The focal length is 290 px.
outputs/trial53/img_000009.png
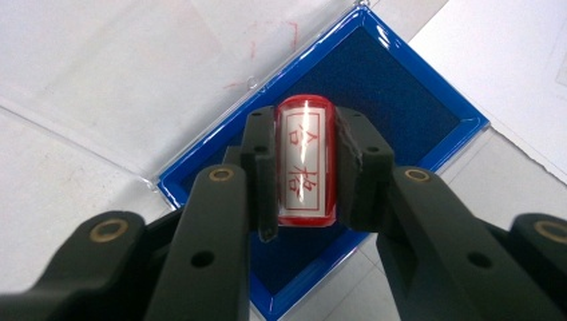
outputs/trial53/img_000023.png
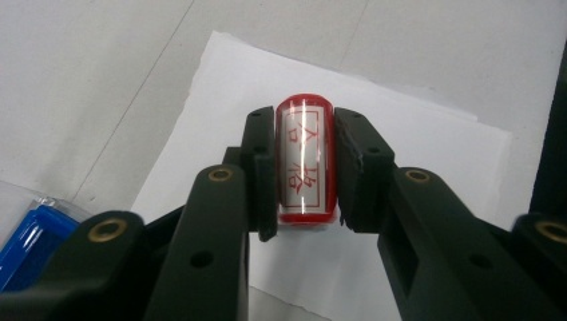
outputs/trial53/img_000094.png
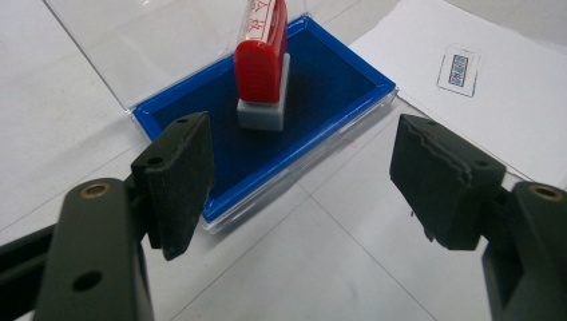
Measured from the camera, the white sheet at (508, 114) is 182 mm away.
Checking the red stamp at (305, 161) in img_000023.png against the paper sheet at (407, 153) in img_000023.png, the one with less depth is the red stamp.
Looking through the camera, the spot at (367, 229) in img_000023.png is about 91 mm away.
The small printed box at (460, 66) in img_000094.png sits 201 mm from the camera.
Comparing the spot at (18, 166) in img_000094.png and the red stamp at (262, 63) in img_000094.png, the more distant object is the spot at (18, 166) in img_000094.png.
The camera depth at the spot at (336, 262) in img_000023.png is 130 mm.
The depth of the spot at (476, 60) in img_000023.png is 155 mm.
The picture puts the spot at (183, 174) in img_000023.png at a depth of 140 mm.
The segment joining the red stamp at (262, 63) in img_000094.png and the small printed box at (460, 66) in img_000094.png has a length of 153 mm.
